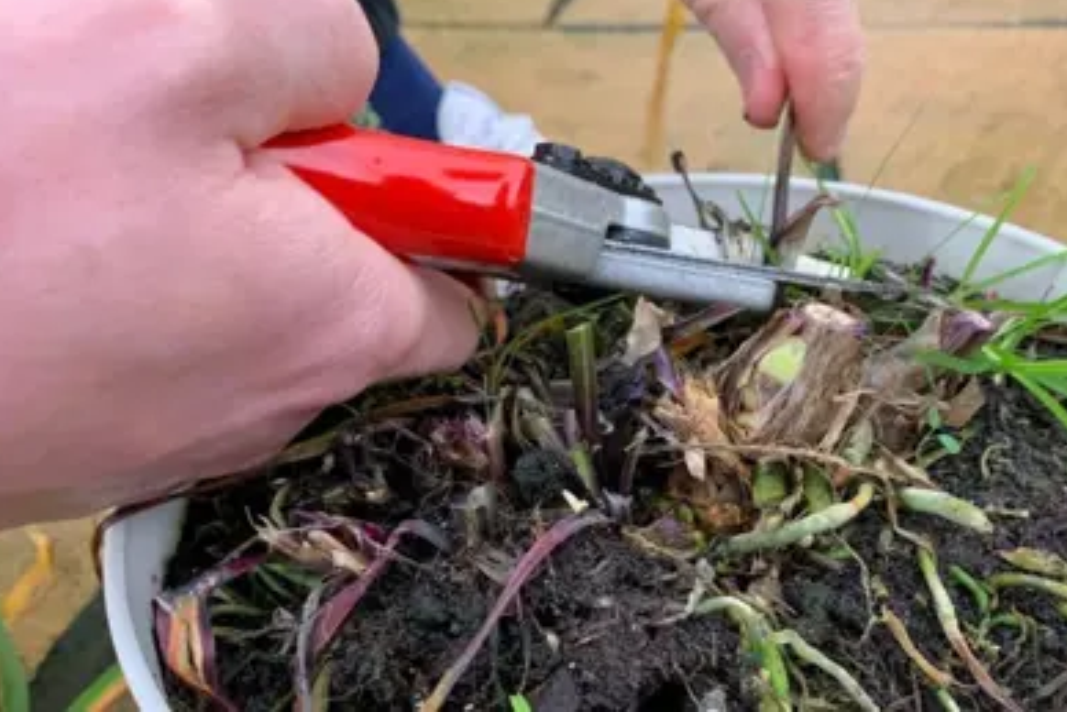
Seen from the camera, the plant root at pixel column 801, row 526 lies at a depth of 49.8 cm.
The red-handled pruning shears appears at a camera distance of 47.2 cm.
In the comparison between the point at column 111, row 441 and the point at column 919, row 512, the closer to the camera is the point at column 111, row 441.
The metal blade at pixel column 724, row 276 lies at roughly 51.0 cm from the camera.
